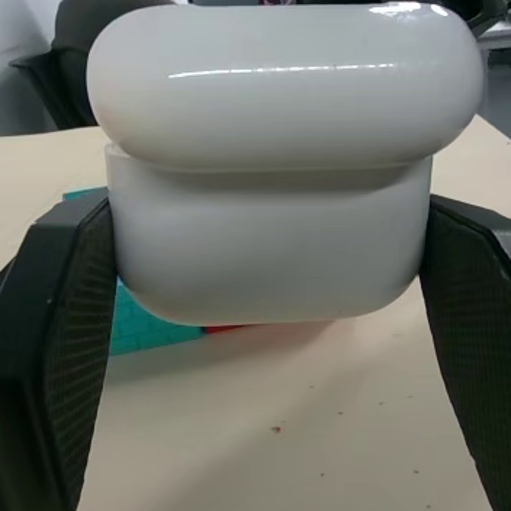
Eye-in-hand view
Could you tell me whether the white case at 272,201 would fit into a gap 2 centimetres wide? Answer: no
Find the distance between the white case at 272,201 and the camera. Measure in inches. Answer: 3.3
